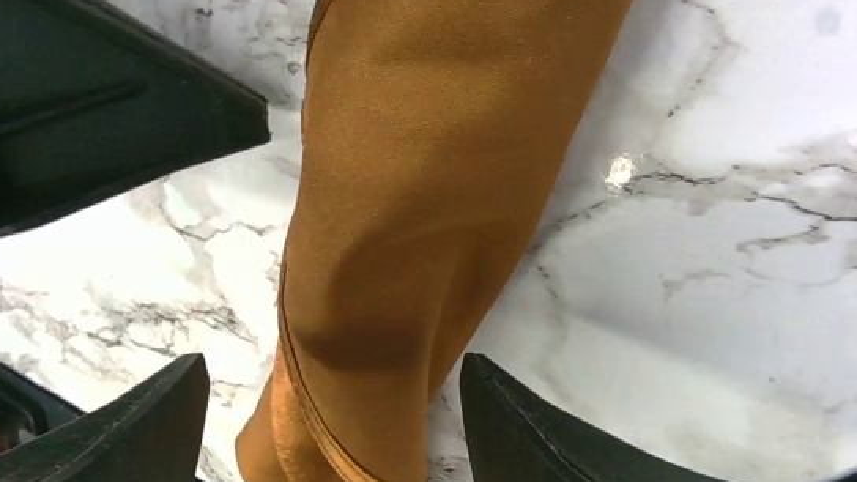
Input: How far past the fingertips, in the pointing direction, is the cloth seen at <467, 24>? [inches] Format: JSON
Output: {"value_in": 1.0}
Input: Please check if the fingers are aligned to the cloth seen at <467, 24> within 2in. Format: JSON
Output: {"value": false}
